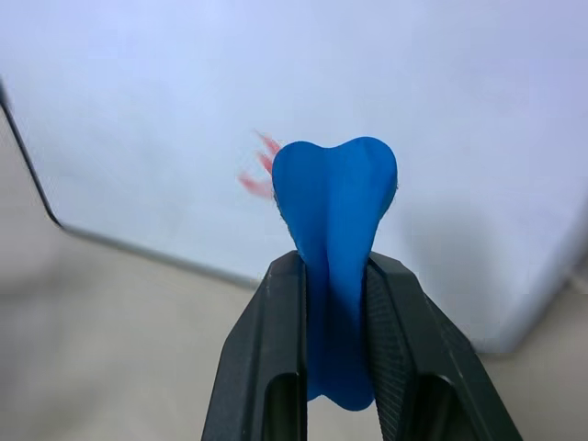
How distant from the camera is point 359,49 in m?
0.130

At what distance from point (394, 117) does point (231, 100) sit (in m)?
0.069

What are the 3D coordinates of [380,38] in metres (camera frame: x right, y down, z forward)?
(0.032, -0.064, 0.125)

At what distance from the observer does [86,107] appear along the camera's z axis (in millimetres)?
182

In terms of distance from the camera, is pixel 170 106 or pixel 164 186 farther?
pixel 164 186

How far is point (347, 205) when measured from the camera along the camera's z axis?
0.087m

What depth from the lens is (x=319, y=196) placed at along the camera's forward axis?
0.089 meters

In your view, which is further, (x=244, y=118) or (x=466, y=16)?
(x=244, y=118)

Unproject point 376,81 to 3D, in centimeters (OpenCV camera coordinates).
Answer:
(3.2, -5.2, 13.4)

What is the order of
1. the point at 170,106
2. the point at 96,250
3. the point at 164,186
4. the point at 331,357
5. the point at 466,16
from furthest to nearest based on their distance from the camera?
the point at 96,250, the point at 164,186, the point at 170,106, the point at 466,16, the point at 331,357

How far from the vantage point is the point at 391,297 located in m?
0.070

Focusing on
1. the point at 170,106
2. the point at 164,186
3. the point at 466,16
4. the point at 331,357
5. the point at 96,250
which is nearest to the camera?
the point at 331,357

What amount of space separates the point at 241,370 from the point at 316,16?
12.0cm

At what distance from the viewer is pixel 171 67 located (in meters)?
0.156

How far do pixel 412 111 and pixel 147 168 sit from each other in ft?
0.445

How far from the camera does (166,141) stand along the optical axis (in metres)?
0.179

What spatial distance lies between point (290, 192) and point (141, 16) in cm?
11.3

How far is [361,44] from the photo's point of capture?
128 millimetres

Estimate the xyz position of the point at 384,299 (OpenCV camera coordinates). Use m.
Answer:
(0.019, 0.016, 0.072)

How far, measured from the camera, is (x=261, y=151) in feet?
0.547

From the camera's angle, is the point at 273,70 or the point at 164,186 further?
the point at 164,186

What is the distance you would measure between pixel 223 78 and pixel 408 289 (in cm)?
12.0
